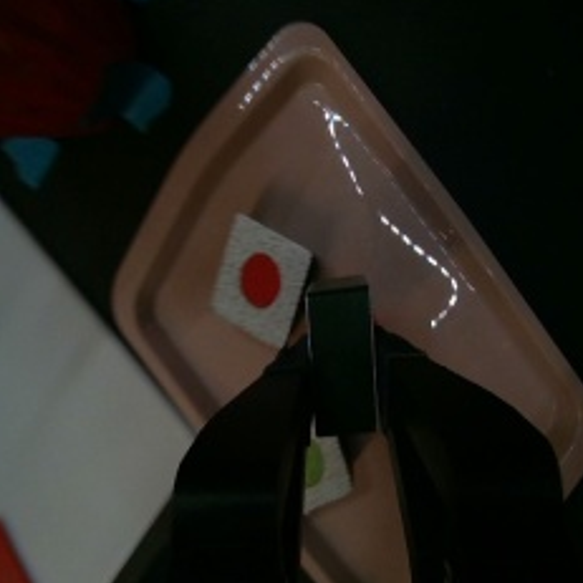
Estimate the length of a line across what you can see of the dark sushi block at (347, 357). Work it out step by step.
Physical span ≈ 1.8 cm
Edge pixels: (312, 360), (375, 355)
Apparent span = √((375 − 312)² + (360 − 355)²) = 63 px
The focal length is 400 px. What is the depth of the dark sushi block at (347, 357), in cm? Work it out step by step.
Distance = focal length × physical span / apparent span = 400 × 1.8 / 63 = 11.4 cm
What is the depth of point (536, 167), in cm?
18.6
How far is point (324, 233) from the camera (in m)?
0.194
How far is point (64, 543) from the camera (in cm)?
21.7
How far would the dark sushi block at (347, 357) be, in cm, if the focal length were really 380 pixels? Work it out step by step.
Distance = focal length × physical span / apparent span = 380 × 1.8 / 63 = 10.9 cm
